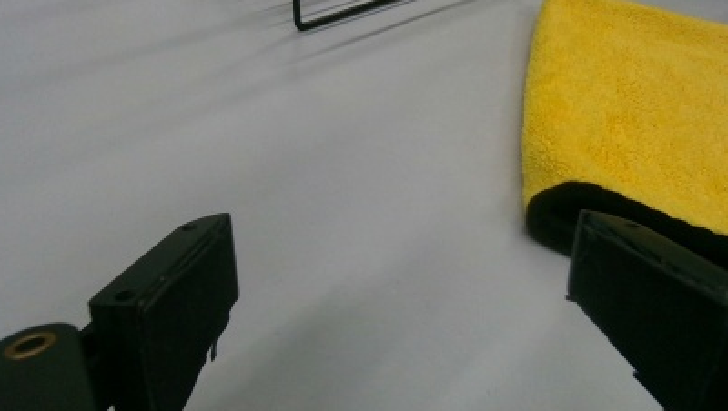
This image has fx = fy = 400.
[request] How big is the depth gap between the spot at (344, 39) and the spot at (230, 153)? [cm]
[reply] 6.6 centimeters.
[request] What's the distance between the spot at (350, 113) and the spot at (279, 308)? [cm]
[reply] 10.9 centimeters.
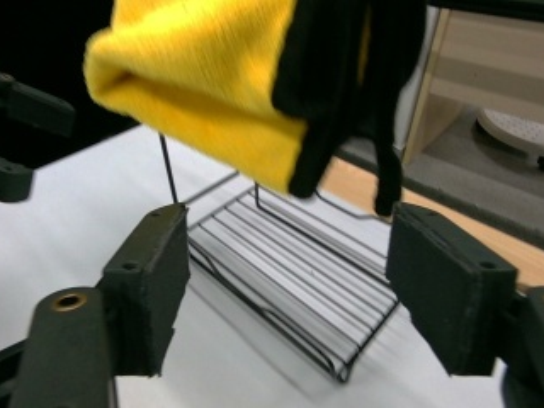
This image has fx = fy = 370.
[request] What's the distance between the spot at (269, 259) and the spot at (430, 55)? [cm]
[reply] 121.7 centimeters.
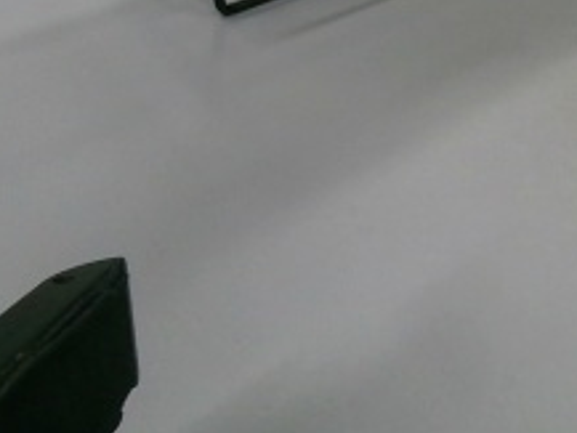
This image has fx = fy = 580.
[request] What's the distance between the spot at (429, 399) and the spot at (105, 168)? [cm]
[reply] 11.8 centimeters.
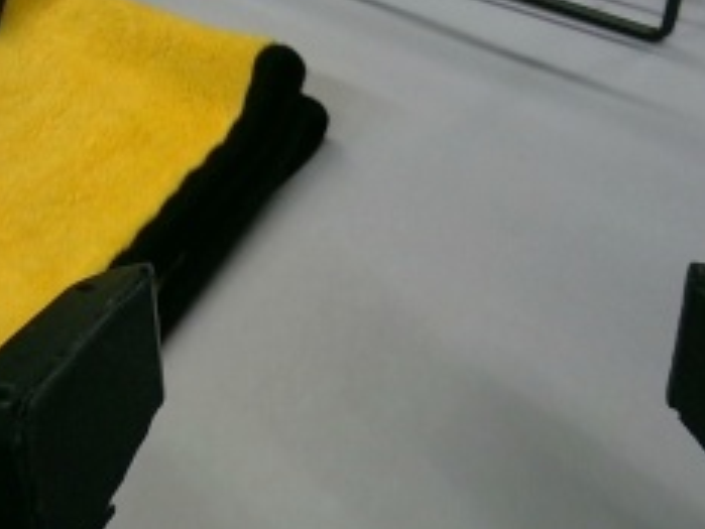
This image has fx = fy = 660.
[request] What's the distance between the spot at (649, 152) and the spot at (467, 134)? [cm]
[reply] 5.0 centimeters.
